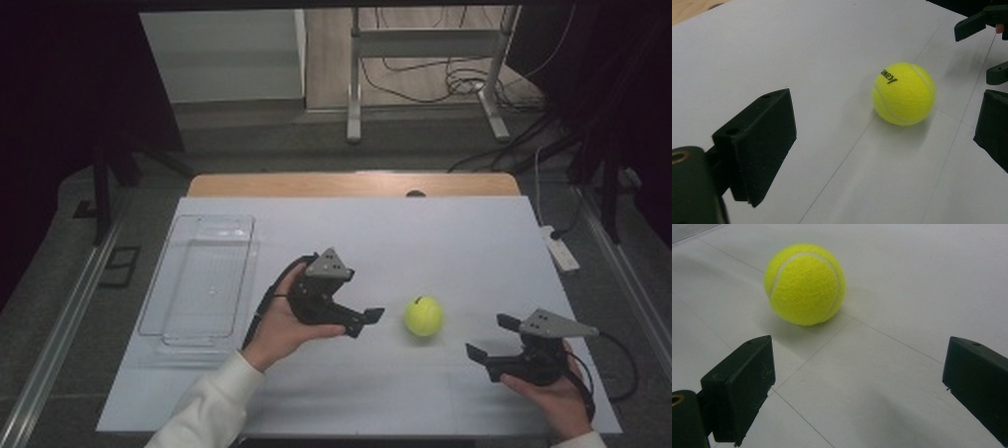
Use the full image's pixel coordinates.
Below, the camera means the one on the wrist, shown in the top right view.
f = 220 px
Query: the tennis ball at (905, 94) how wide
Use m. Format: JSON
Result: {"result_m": 0.063}
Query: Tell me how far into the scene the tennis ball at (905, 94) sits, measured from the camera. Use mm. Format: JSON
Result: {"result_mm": 201}
